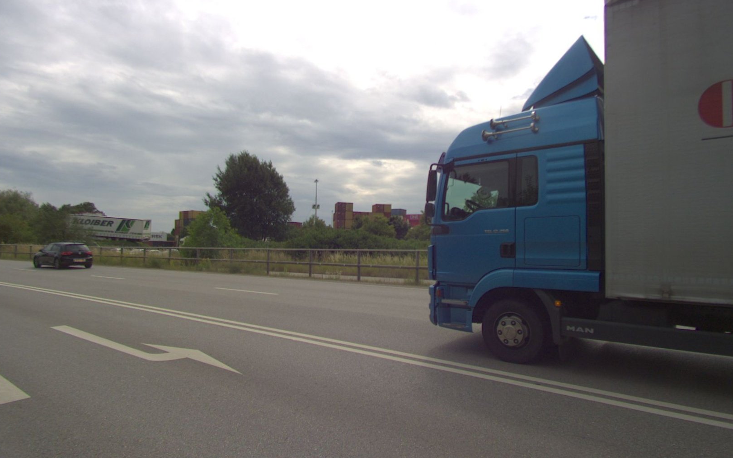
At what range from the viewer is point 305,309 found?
9.72 m

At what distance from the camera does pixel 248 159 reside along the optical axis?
5624 centimetres

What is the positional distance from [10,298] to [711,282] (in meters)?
14.9

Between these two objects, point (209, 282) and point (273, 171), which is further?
point (273, 171)

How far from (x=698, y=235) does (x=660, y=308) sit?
0.91 metres

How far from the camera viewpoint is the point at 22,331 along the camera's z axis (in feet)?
23.5

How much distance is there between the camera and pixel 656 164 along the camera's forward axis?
4585mm

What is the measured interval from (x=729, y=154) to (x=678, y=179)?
1.38 feet

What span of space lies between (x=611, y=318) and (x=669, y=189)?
1.35 meters

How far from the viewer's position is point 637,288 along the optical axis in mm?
4589

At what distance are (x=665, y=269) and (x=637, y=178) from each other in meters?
0.93

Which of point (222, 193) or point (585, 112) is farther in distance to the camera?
point (222, 193)

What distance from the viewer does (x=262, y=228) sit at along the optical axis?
53371mm

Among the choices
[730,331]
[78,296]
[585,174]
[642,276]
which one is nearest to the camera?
[730,331]

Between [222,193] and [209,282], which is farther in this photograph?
[222,193]

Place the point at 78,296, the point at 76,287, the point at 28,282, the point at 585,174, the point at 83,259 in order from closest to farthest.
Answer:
the point at 585,174
the point at 78,296
the point at 76,287
the point at 28,282
the point at 83,259

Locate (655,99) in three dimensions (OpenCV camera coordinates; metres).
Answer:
(2.90, -1.26, 4.70)

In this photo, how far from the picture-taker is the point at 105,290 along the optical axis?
13.9m

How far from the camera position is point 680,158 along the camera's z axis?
4.47 metres

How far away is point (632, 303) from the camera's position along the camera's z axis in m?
4.95

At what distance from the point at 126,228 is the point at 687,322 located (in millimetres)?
80493

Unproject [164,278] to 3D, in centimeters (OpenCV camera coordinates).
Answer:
(-830, 200, 1815)

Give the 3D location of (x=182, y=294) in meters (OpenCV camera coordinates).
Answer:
(-5.26, 1.82, 12.61)
